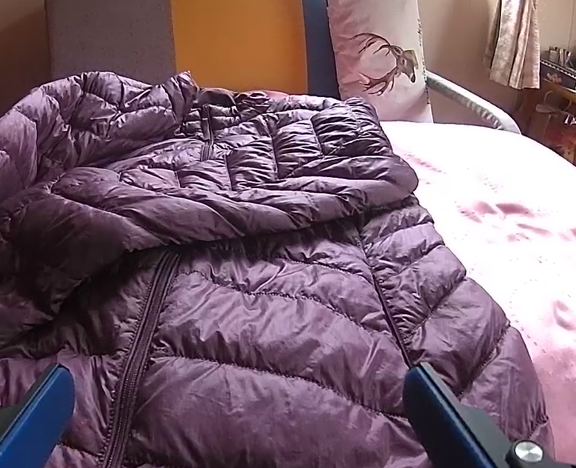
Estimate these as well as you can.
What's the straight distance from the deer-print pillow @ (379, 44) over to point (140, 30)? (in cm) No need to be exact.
66 cm.
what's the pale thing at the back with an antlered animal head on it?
A cushion
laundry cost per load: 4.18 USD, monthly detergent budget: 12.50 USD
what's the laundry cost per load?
4.18 USD
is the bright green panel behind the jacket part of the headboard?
The panel behind the jacket is orange-yellow, not green.
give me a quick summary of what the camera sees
A dark purple quilted puffer jacket lies partly folded on a pale pink bed, with a cushion and a padded headboard behind it and blue gripper fingers at the lower edges.
